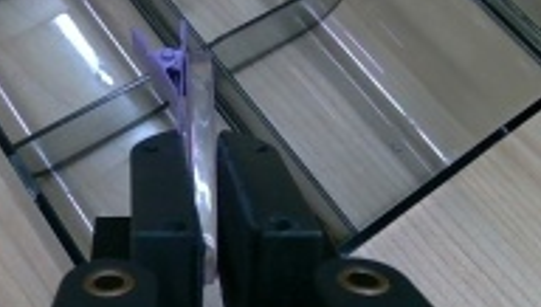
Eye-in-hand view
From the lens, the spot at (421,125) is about 20.1 centimeters away.
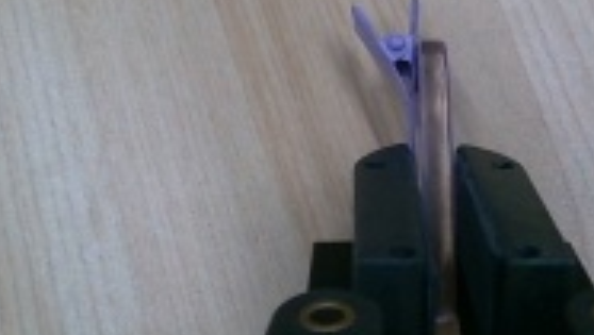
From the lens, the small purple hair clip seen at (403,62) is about 12.0 centimeters away.
